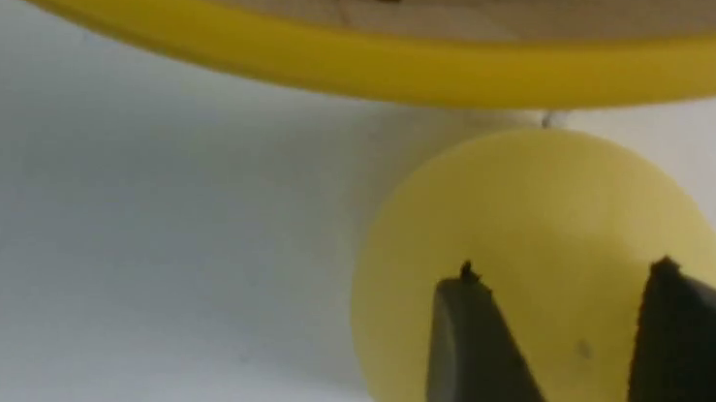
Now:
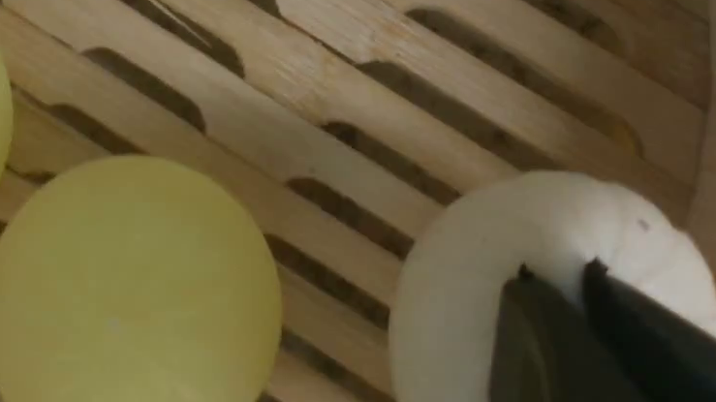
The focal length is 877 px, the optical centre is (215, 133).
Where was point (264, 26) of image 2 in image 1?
out of view
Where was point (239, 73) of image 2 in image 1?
out of view
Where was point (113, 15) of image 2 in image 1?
out of view
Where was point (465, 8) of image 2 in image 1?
out of view
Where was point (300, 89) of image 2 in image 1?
out of view
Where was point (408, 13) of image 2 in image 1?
out of view
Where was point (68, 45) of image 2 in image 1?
out of view
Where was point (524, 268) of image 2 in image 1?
on the gripper
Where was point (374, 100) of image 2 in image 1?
out of view
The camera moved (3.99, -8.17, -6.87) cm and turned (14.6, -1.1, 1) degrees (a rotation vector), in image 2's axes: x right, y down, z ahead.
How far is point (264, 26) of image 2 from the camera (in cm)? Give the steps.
Same point in image 1: out of view, so can't triangulate
Depth: about 18.0 cm
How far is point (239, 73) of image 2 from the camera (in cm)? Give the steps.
Same point in image 1: out of view, so can't triangulate
Depth: about 18.1 cm
